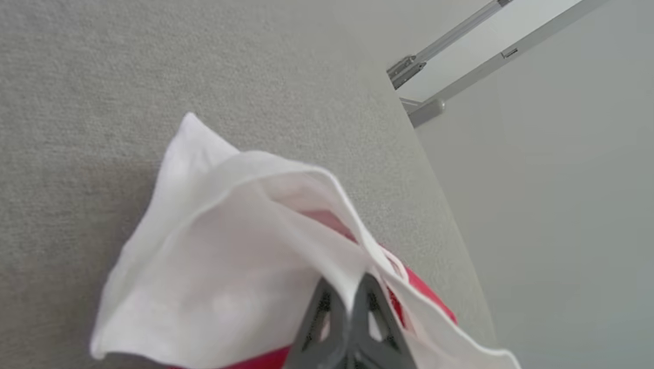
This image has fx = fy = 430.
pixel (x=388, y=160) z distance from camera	488 mm.
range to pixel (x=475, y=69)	1086 mm.
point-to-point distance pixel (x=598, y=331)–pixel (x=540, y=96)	539 mm.
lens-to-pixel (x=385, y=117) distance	552 mm.
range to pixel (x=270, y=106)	341 mm.
